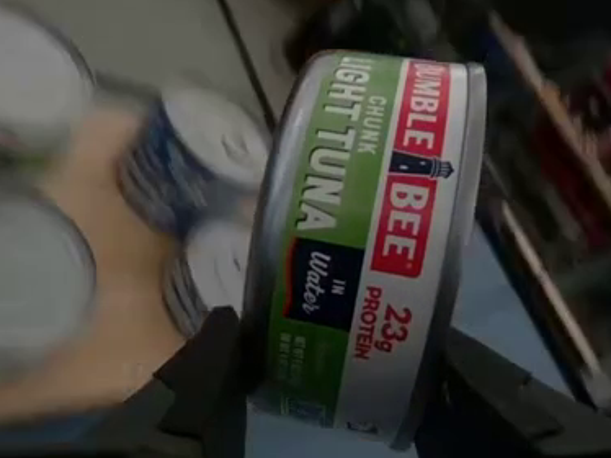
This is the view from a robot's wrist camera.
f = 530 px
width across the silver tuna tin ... 0.033 metres
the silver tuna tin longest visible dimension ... 0.067 metres
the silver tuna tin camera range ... 0.082 metres
